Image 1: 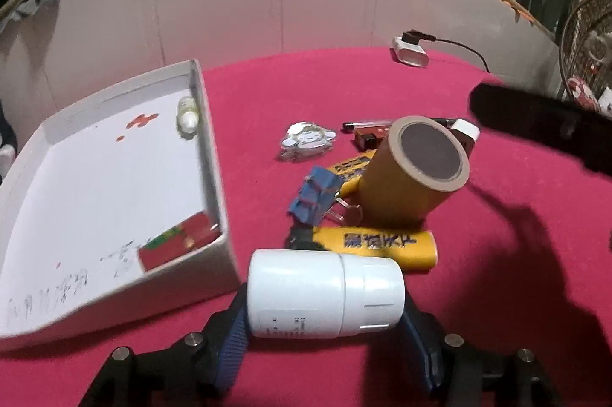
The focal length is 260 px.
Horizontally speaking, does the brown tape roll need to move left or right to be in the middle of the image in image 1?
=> Left.
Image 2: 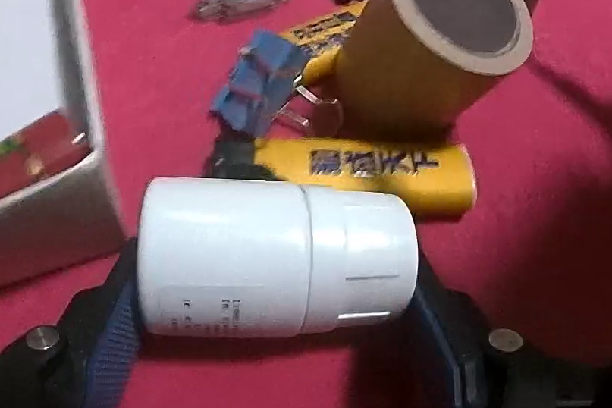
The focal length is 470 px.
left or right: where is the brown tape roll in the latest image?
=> Right.
